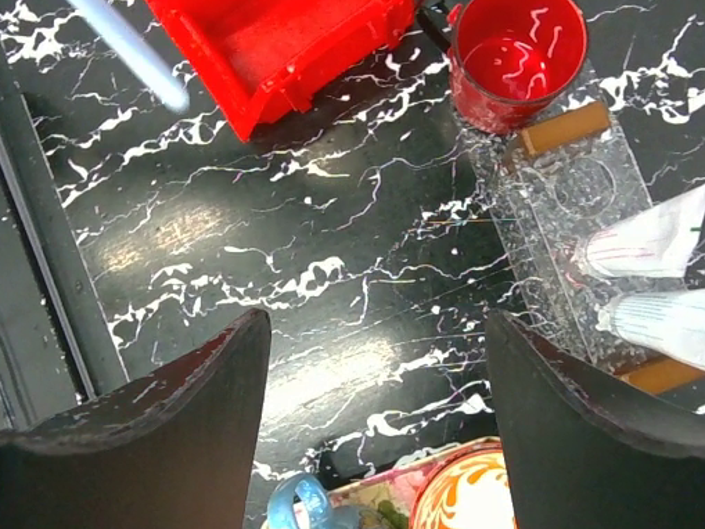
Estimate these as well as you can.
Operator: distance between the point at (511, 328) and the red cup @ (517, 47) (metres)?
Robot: Around 0.36 metres, point to point.
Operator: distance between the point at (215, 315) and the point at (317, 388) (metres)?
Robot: Around 0.10 metres, point to point.
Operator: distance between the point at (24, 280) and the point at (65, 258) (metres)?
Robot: Around 0.04 metres, point to point.
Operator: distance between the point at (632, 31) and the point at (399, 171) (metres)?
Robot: Around 0.22 metres, point to point.
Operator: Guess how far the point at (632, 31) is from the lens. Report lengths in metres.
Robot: It's roughly 0.42 metres from the lens.
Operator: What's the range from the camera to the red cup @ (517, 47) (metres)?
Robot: Looks like 0.42 metres.
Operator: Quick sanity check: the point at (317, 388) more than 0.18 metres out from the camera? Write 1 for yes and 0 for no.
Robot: 1
